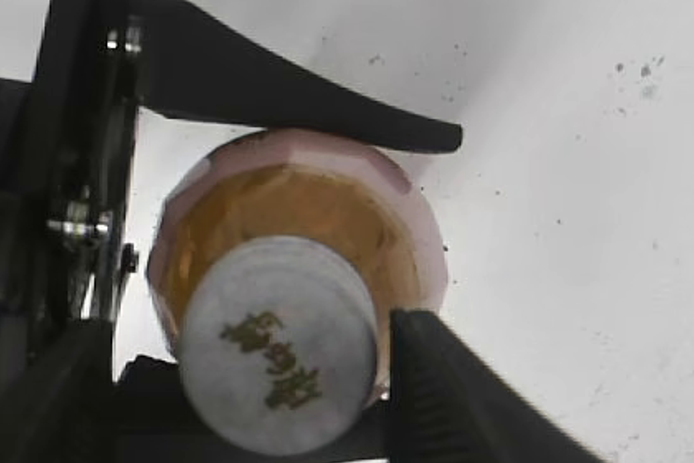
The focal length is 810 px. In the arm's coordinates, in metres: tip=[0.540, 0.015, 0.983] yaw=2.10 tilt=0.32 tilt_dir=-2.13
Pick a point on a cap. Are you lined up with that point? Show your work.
Cap: pixel (281, 356)
Going straight down, the gripper lands at: (252, 378)
Gap right in the picture ≈ 0.005 m
Gap up in the picture ≈ 0.007 m
Picture right, in the arm's axes = (cos(yaw), sin(yaw)) = (cos(2.10), sin(2.10)) = (-0.505, 0.863)
Picture up, in the arm's axes = (-sin(yaw), cos(yaw)) = (-0.863, -0.505)
Move = gap right · picture right + gap up · picture up = 0.005 · (-0.505, 0.863) + 0.007 · (-0.863, -0.505) = (-0.009, 0.001) m
Goal = tip + move = (0.540, 0.015) + (-0.009, 0.001) = (0.531, 0.016) m
Length of the move = √((-0.009)² + 0.001²) = 0.009 m
Lined up (within 0.02 m)? 0.009 < 0.02, so yes
